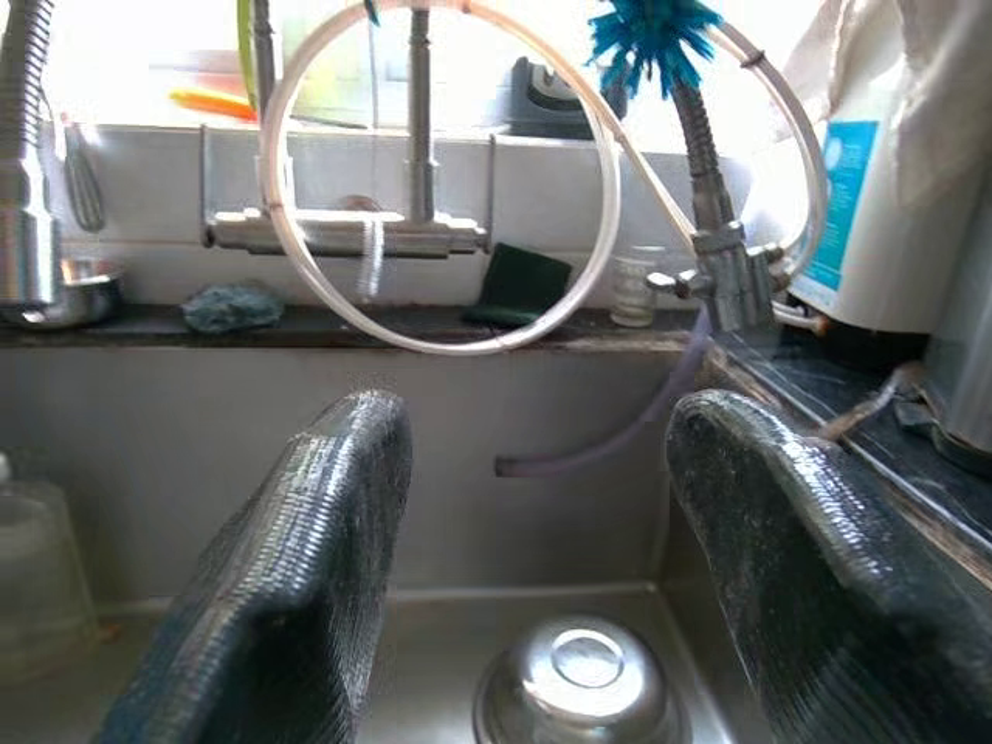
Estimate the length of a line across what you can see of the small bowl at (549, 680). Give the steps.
True size: about 12.1 cm
Edge pixels: (484, 680), (664, 680)
Apparent size = 664 - 484 = 180 px
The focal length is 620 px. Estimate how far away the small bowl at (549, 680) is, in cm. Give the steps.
Depth = focal length * true size / apparent size = 620 * 12.1 / 180 = 41.7 cm
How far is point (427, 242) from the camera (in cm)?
41.8
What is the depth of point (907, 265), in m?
0.346
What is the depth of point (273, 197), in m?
0.388
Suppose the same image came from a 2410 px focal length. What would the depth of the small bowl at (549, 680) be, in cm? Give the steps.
Depth = focal length * true size / apparent size = 2410 * 12.1 / 180 = 162.0 cm
